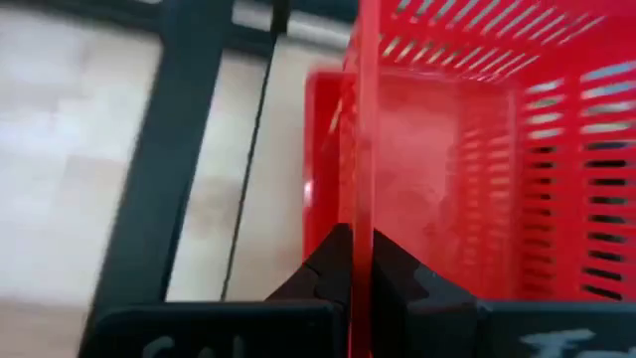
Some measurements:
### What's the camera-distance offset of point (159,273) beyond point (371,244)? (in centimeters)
13.4 centimetres

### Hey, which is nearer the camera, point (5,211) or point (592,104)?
point (592,104)

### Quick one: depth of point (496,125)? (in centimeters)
17.6 centimetres

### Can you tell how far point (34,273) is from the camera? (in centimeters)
20.3 centimetres

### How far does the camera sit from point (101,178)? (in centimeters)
21.7 centimetres

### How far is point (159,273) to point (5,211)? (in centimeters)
10.5 centimetres

